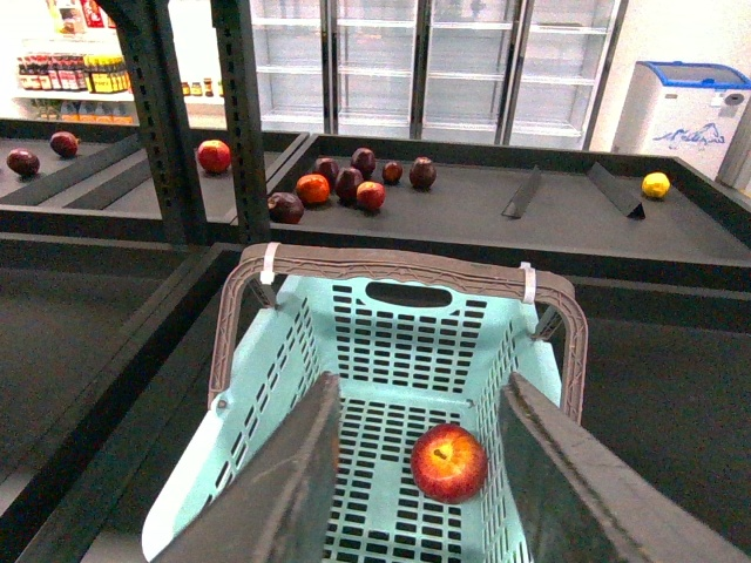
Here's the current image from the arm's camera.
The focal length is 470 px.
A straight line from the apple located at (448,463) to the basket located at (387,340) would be 17 centimetres long.
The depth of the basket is 59 centimetres.
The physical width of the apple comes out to 8 centimetres.
